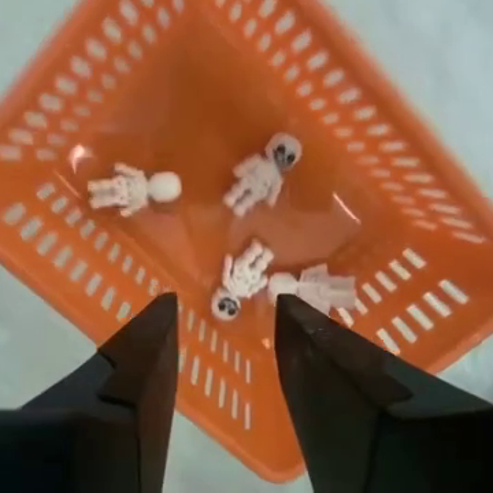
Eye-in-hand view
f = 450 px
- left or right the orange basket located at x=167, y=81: Left.
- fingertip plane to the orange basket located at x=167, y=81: 8.4 centimeters.
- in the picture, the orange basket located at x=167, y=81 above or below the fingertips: Above.
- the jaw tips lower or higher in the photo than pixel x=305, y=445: Higher.
